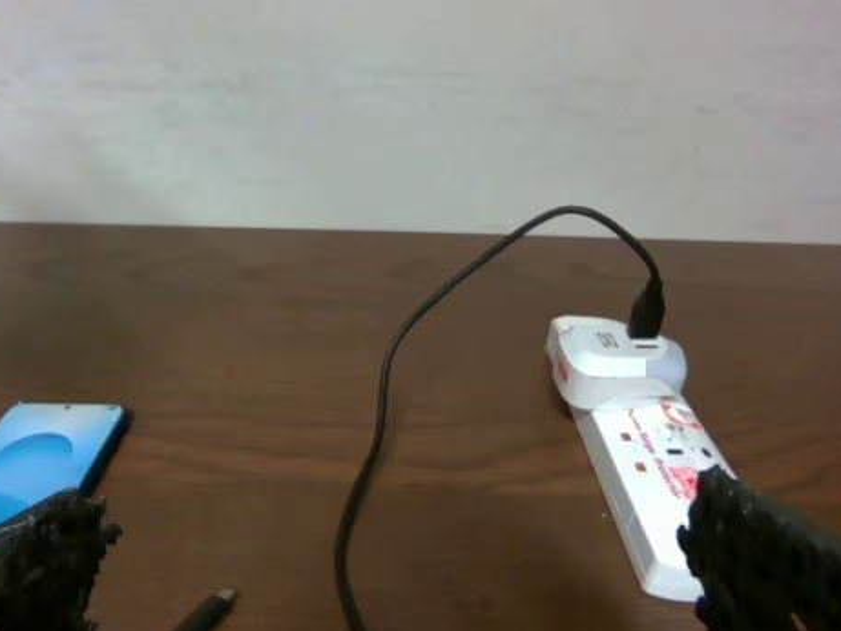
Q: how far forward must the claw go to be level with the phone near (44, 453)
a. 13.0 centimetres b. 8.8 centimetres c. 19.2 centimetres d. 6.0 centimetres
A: c. 19.2 centimetres
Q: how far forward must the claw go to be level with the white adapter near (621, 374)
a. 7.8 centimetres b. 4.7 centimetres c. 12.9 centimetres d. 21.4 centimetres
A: d. 21.4 centimetres
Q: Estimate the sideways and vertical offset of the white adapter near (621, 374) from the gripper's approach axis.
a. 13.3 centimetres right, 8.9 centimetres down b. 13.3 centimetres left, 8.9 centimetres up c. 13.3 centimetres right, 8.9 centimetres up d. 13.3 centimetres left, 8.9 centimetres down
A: a. 13.3 centimetres right, 8.9 centimetres down
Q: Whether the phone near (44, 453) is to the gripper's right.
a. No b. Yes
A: a. No
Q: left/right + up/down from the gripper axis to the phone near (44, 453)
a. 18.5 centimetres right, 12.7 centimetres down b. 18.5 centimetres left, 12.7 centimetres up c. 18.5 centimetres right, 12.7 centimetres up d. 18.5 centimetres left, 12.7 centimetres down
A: d. 18.5 centimetres left, 12.7 centimetres down
